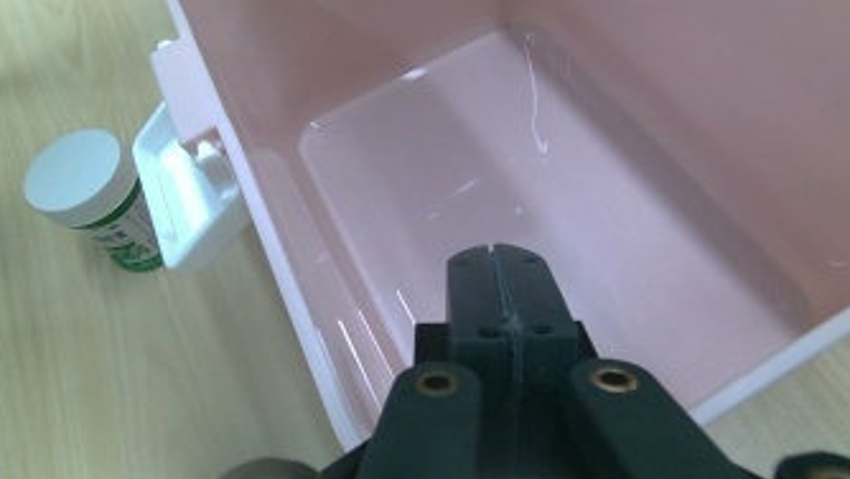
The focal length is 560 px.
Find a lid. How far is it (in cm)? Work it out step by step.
Location: (80, 179)
Edges: (38, 210), (119, 149)
Apparent size = √((119 - 38)² + (210 - 149)²) = 101 px
True size ≈ 3.8 cm
Depth = focal length · true size / apparent size = 560 · 3.8 / 101 = 21.1 cm
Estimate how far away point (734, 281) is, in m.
0.209
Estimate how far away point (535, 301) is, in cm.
9.1
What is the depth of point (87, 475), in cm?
21.4
